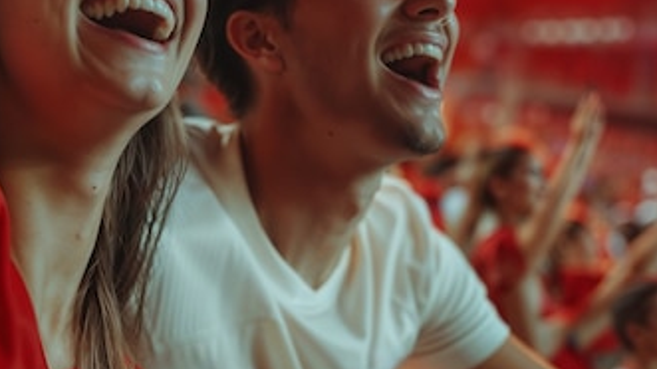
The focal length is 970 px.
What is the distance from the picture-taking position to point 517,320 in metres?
3.47

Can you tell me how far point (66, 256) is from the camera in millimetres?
1321

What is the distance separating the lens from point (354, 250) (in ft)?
6.48

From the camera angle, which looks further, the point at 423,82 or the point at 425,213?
the point at 425,213

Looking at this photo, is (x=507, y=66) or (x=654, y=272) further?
(x=507, y=66)

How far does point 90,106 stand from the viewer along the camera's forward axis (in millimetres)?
1168

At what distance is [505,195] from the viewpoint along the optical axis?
3.94 meters

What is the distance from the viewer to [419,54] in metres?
1.79

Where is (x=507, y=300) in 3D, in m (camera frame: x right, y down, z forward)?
(0.62, 0.40, 3.47)

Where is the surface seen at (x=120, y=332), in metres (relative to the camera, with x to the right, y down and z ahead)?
(-0.31, 0.22, 1.42)

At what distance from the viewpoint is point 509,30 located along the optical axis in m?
19.0

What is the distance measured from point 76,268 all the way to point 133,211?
178mm

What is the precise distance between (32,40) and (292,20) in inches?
31.8

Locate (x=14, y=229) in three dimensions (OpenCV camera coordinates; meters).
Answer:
(-0.41, 0.06, 1.25)

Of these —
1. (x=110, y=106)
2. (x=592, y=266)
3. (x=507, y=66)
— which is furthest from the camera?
(x=507, y=66)

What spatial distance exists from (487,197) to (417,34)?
232cm

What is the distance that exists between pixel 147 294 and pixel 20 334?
66 centimetres

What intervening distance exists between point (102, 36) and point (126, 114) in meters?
0.10

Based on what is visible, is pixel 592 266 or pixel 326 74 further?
pixel 592 266

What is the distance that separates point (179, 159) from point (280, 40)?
0.45 m

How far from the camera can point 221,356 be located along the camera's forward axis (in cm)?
170

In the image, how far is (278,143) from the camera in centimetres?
190

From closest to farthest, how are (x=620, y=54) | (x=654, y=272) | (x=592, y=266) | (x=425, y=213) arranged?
1. (x=425, y=213)
2. (x=654, y=272)
3. (x=592, y=266)
4. (x=620, y=54)
